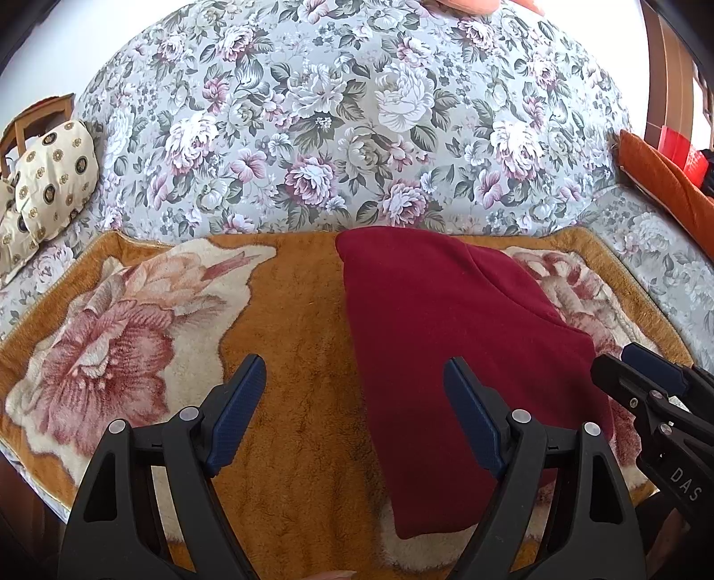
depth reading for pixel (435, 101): 375 millimeters
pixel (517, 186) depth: 403 millimeters
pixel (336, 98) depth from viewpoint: 375 millimeters
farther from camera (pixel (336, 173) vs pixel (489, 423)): pixel (336, 173)
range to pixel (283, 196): 417 millimeters
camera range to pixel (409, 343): 176 millimeters
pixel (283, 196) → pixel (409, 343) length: 341 millimeters
